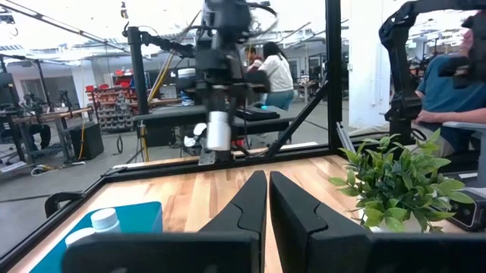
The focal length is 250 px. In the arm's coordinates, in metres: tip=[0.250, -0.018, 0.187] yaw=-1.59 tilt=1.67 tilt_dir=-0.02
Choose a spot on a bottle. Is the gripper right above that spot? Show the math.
Bottle: pixel (105, 222)
Spot straight below the gripper: below the image
Offset right in the image: about -0.245 m
Offset up in the image: about 0.235 m
Image right, in the arm's axes = (cos(yaw), sin(yaw)) = (cos(-1.59), sin(-1.59)) = (-0.019, -1.000)
Image up, in the arm's axes = (-sin(yaw), cos(yaw)) = (1.000, -0.019)
Move = offset right * image right + offset up * image up = -0.245 * (-0.019, -1.000) + 0.235 * (1.000, -0.019) = (0.240, 0.241) m
Target = tip + move = (0.250, -0.018) + (0.240, 0.241) = (0.490, 0.223) m
Length of the move = sqrt(0.240^2 + 0.241^2) = 0.340 m
Lined up (within 0.02 m)? 0.340 >= 0.02, so no
